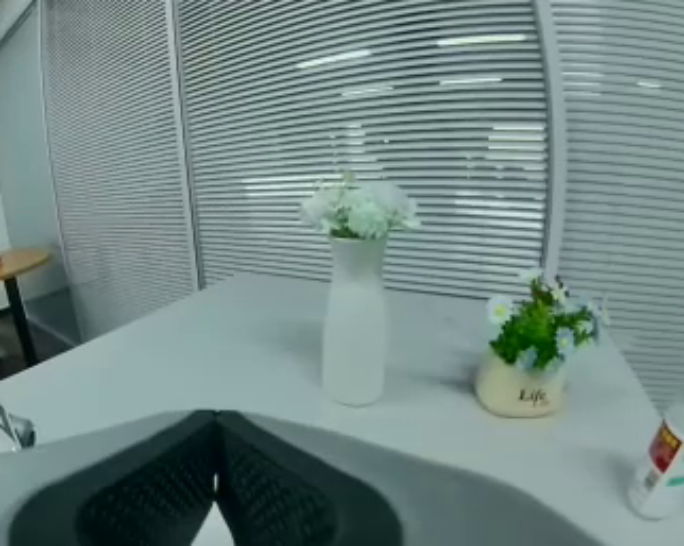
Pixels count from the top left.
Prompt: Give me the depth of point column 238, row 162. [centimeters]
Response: Point column 238, row 162 has a depth from the camera of 97.5 cm.

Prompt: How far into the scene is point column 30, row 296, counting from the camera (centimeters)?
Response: Looking through the camera, point column 30, row 296 is about 179.2 cm away.

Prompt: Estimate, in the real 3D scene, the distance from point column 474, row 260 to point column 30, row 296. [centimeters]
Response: The direct distance between point column 474, row 260 and point column 30, row 296 works out to 298.6 cm.

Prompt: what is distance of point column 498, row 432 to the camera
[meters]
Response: From where the picture was taken, point column 498, row 432 is about 0.422 m away.

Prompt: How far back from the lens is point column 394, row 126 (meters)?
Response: In camera coordinates, point column 394, row 126 has a depth of 0.829 m.

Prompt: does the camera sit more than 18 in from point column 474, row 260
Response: Yes.

